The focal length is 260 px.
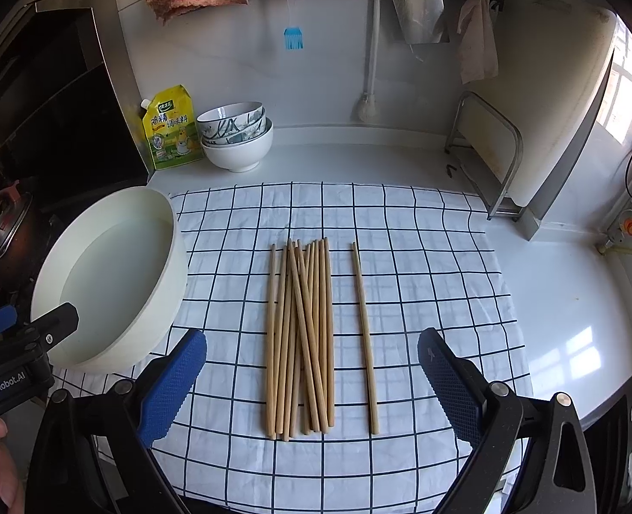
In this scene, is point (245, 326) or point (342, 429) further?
point (245, 326)

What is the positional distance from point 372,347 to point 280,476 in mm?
169

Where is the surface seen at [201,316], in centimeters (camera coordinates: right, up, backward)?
(-13.8, -7.1, -29.1)

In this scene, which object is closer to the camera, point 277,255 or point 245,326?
point 245,326

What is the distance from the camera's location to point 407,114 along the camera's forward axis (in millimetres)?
461

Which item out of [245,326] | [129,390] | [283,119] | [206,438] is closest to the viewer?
[129,390]

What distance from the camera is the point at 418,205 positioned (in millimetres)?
371

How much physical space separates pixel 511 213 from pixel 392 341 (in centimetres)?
32.8

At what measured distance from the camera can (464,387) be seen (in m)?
0.066

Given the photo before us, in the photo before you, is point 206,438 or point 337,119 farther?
point 337,119

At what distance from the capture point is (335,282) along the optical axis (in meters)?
0.319

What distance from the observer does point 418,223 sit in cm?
37.3

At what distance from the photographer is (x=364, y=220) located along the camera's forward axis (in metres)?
0.377

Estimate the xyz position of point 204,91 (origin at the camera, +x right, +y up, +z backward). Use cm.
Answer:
(-21.7, 32.9, -41.1)

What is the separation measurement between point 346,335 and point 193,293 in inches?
7.76

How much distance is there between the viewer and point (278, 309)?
0.293 metres

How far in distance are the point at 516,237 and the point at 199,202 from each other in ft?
1.783

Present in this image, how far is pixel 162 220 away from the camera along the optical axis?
35.5 centimetres

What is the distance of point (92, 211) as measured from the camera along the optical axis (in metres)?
0.318

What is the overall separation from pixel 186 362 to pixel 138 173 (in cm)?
55.5

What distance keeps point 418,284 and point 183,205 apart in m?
0.383

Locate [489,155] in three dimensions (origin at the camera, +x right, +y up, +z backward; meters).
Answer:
(0.299, 0.176, -0.357)

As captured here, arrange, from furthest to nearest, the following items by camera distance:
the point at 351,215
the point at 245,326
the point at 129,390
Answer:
the point at 351,215 → the point at 245,326 → the point at 129,390
